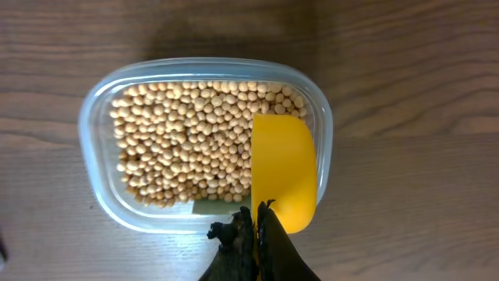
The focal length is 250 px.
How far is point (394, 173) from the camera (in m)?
0.264
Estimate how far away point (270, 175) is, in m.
0.115
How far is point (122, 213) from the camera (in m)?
0.178
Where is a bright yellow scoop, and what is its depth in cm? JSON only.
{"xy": [283, 153], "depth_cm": 11.8}
